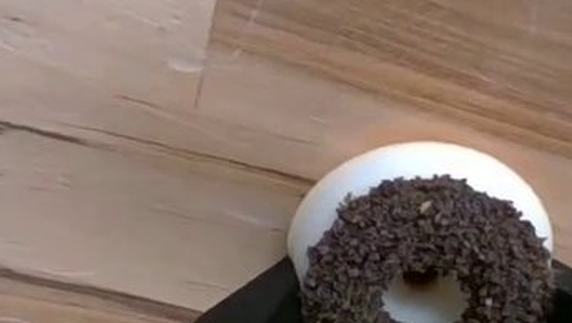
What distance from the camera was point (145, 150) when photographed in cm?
10.7

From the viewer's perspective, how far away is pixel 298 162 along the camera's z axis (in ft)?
0.34

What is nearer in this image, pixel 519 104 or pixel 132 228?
pixel 519 104

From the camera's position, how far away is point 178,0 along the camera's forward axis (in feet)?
0.31

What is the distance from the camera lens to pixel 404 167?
9.0cm

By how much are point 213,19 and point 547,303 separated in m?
0.07

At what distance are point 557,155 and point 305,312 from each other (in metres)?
0.05

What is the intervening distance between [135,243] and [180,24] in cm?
4.6

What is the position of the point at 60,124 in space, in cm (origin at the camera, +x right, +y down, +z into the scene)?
(-4.1, -0.7, 10.8)

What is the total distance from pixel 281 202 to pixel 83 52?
44mm

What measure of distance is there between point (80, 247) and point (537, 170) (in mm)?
92

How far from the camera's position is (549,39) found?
86 mm

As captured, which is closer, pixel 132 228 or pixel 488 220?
pixel 488 220

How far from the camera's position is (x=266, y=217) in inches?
4.24

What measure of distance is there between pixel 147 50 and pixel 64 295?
0.06m

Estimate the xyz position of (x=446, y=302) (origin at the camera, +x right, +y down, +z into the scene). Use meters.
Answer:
(0.029, 0.025, 0.094)

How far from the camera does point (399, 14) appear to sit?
0.293 feet

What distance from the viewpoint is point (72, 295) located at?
123 mm

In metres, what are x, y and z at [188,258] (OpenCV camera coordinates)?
(-0.019, 0.020, 0.114)

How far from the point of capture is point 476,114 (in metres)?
0.09

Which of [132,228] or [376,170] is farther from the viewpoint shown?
[132,228]
